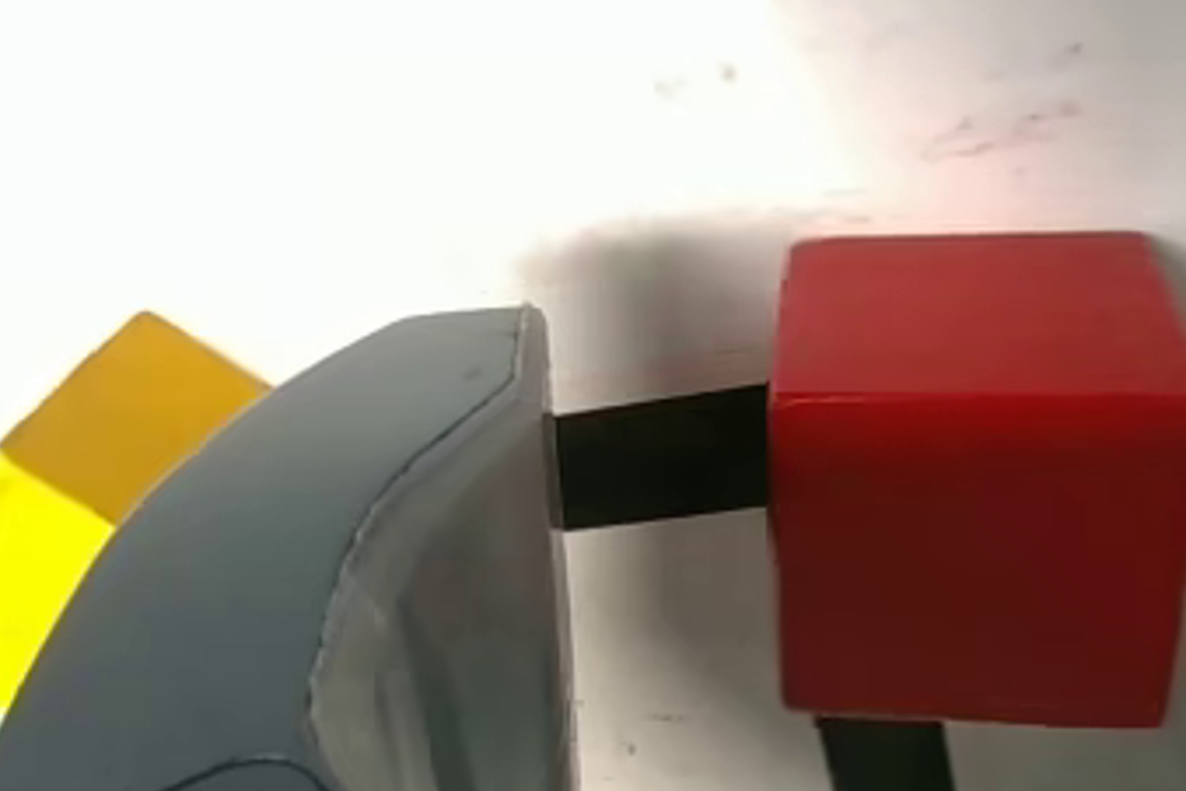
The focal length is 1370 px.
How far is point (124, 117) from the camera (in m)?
0.176
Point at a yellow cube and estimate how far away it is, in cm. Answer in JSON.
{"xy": [68, 516], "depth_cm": 15.9}
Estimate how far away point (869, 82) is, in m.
0.153
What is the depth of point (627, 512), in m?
0.189
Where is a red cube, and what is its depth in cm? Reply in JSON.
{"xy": [984, 477], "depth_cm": 12.6}
